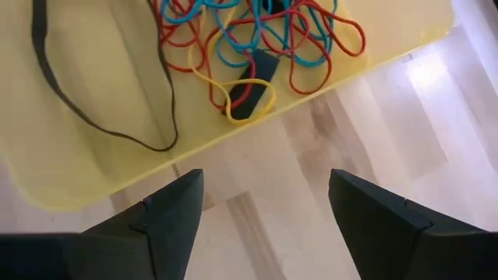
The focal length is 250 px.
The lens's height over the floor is 18 cm.
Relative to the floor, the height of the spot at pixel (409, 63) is 0 cm.
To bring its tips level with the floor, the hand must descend 8 cm.
